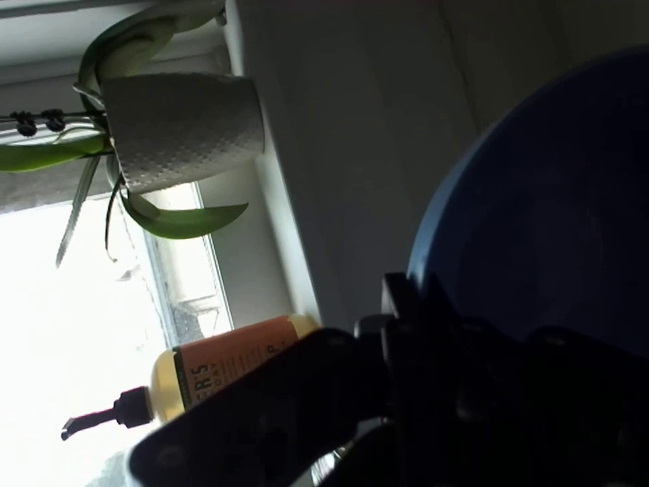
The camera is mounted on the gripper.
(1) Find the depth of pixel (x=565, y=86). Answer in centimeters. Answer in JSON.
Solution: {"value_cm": 14.6}
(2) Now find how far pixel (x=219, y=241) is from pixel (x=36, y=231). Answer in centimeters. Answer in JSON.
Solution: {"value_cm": 19.2}
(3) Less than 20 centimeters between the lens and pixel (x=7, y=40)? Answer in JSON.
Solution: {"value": false}
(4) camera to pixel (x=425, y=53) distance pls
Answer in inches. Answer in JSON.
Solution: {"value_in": 16.2}
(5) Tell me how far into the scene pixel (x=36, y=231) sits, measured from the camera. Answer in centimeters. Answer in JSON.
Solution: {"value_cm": 48.7}
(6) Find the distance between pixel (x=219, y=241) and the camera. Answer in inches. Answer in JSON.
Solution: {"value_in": 17.6}
